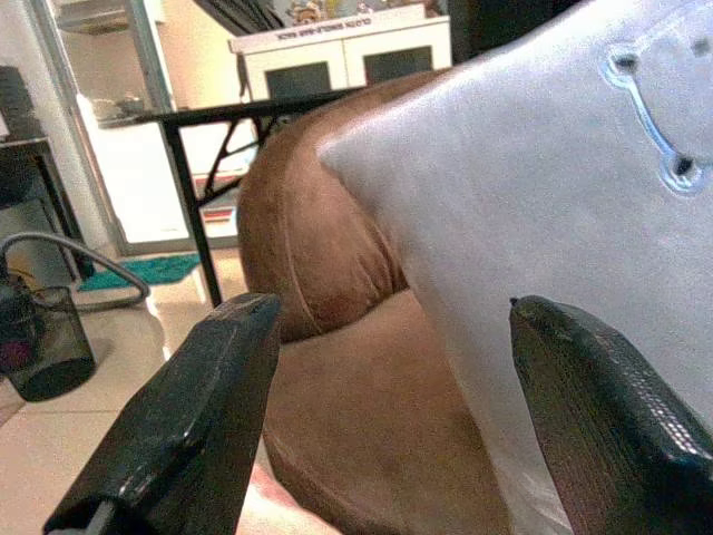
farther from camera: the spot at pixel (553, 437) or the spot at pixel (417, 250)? the spot at pixel (417, 250)
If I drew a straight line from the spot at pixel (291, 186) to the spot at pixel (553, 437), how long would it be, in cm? around 56 centimetres
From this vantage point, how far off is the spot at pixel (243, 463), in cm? around 8 centimetres
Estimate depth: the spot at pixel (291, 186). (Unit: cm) around 61 centimetres
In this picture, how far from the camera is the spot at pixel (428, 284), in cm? around 26 centimetres
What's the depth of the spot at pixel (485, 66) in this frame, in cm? around 24 centimetres
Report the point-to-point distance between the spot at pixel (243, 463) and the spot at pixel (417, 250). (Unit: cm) around 20 centimetres
